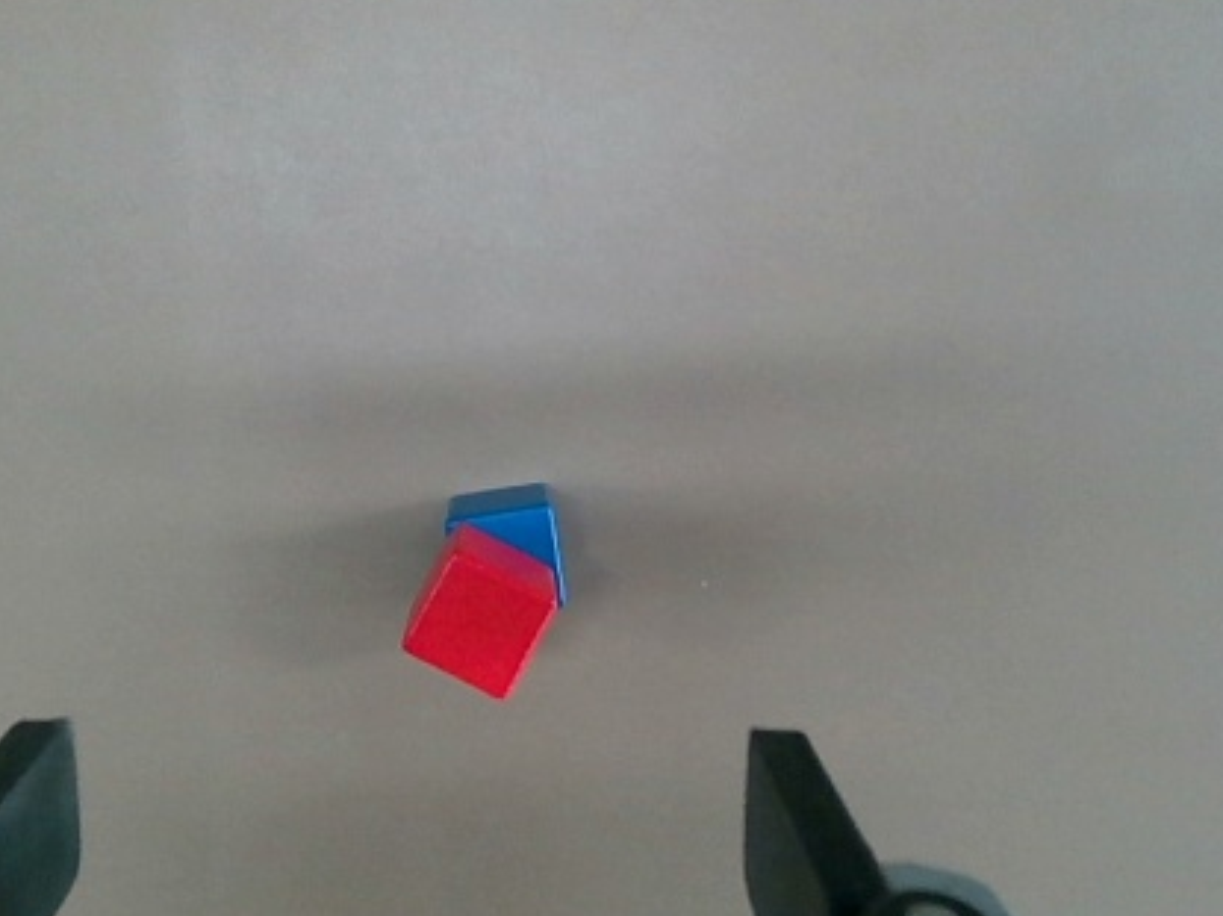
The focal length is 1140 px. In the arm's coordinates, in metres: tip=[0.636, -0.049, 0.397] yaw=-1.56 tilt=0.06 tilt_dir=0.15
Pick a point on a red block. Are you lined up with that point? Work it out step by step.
Red block: at (484, 605)
Spot straight below the gripper: (474, 409)
Gap right in the picture ~ 0.004 m
Gap up in the picture ~ -0.071 m
Picture right, in the arm's axes = (cos(yaw), sin(yaw)) = (cos(-1.56), sin(-1.56)) = (0.011, -1.000)
Picture up, in the arm's axes = (-sin(yaw), cos(yaw)) = (1.000, 0.011)
Move = gap right * picture right + gap up * picture up = 0.004 * (0.011, -1.000) + (-0.071) * (1.000, 0.011) = (-0.071, -0.005) m
Goal = tip + move = (0.636, -0.049) + (-0.071, -0.005) = (0.565, -0.054) m
Distance to move = sqrt((-0.071)**2 + (-0.005)**2) = 0.071 m
Lined up (within 0.02 m)? 0.071 >= 0.02, so no
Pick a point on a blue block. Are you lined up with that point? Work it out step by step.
Blue block: at (520, 511)
Spot straight below the gripper: (474, 409)
Gap right in the picture ~ 0.021 m
Gap up in the picture ~ -0.042 m
Picture right, in the arm's axes = (cos(yaw), sin(yaw)) = (cos(-1.56), sin(-1.56)) = (0.011, -1.000)
Picture up, in the arm's axes = (-sin(yaw), cos(yaw)) = (1.000, 0.011)
Move = gap right * picture right + gap up * picture up = 0.021 * (0.011, -1.000) + (-0.042) * (1.000, 0.011) = (-0.042, -0.021) m
Goal = tip + move = (0.636, -0.049) + (-0.042, -0.021) = (0.594, -0.070) m
Distance to move = sqrt((-0.042)**2 + (-0.021)**2) = 0.047 m
Lined up (within 0.02 m)? 0.047 >= 0.02, so no
